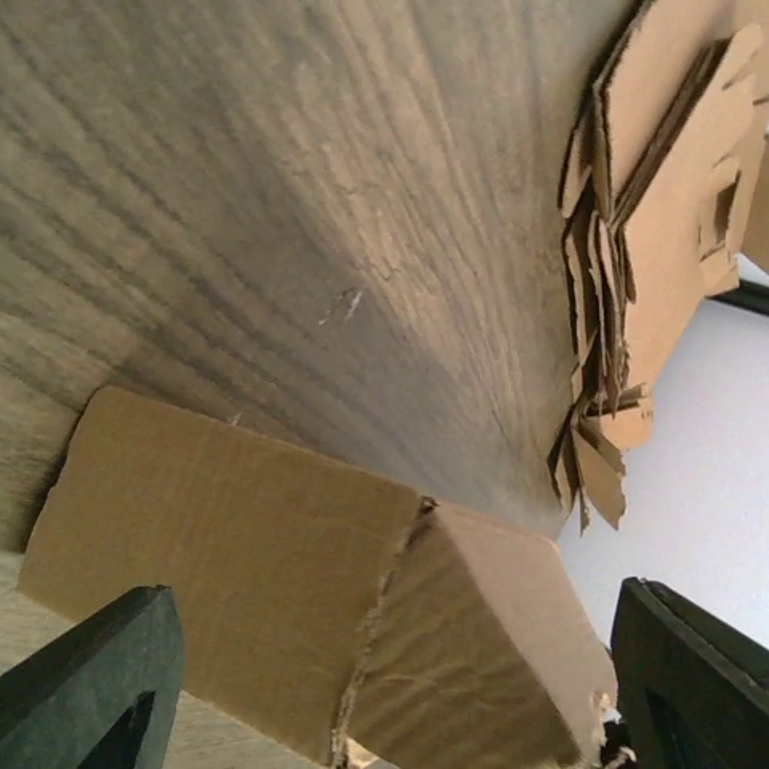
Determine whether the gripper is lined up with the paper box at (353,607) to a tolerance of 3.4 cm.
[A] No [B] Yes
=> B
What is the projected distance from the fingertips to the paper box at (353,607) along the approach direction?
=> 0.015 m
